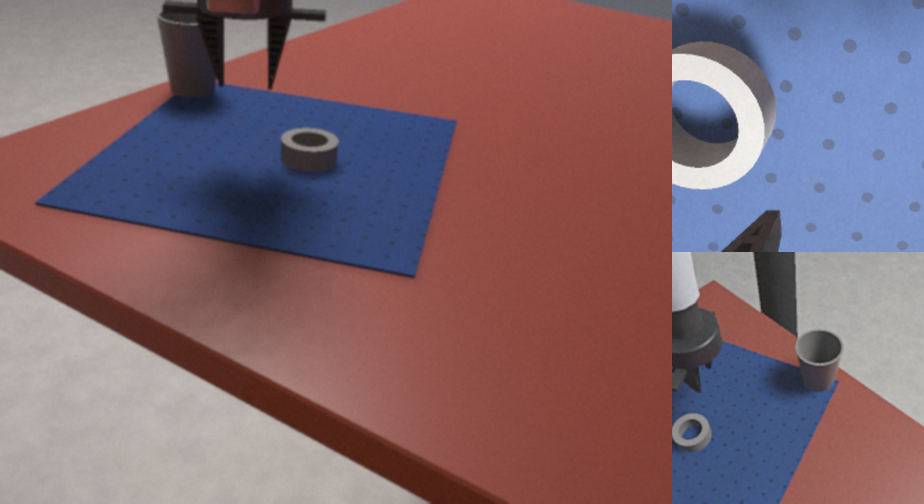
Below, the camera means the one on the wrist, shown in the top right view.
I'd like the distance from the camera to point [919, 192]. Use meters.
0.156 meters

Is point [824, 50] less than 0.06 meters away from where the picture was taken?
no

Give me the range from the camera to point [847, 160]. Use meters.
0.155 meters

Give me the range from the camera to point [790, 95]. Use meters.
0.148 meters

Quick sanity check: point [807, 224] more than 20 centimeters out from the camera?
no

